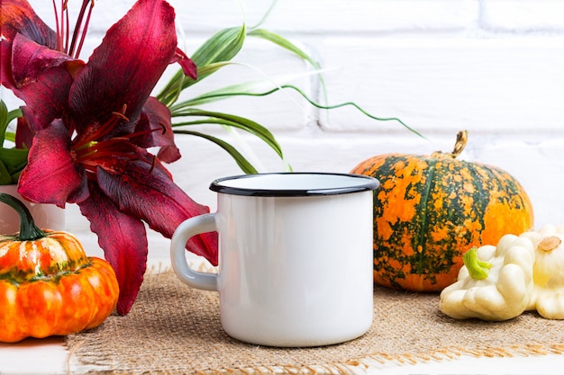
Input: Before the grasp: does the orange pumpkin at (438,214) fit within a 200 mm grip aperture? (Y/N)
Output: Y
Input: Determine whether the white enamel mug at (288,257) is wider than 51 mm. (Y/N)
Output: Y
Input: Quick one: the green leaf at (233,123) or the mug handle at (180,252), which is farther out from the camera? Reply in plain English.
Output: Looking at the mug handle at (180,252) and the green leaf at (233,123), the one further back is the green leaf.
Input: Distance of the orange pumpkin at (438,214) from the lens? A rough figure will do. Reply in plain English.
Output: The orange pumpkin at (438,214) has a depth from the camera of 673 mm.
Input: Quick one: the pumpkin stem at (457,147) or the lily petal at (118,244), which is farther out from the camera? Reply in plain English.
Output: Comparing how far the lily petal at (118,244) and the pumpkin stem at (457,147) are from the camera, the farther is the pumpkin stem.
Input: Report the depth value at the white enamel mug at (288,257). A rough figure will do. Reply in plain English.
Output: In camera coordinates, the white enamel mug at (288,257) has a depth of 560 mm.
